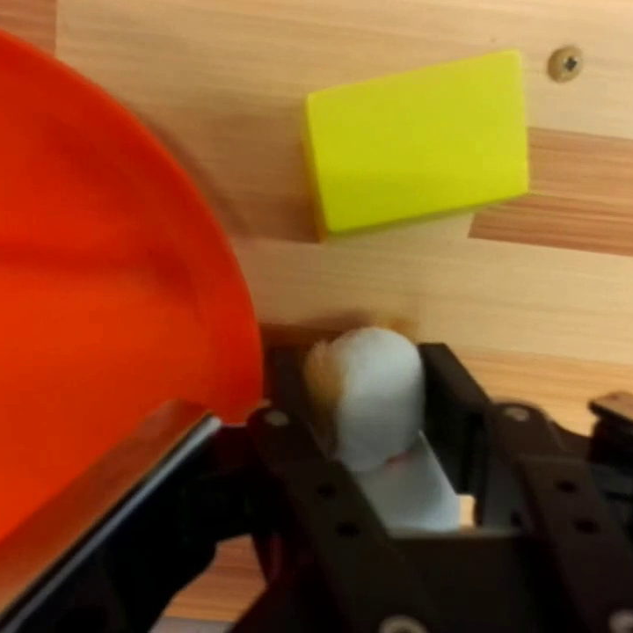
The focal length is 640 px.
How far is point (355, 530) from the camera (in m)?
0.088
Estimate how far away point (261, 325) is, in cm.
17.5
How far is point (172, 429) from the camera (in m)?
0.123
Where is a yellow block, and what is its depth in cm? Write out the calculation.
Location: (421, 144)
Edge pixels: (308, 166), (526, 123)
Size in the image = √((526 - 308)² + (166 - 123)²) = 222 px
Real size ≈ 4.3 cm
Depth = focal length · real size / size in the image = 640 · 4.3 / 222 = 12.4 cm
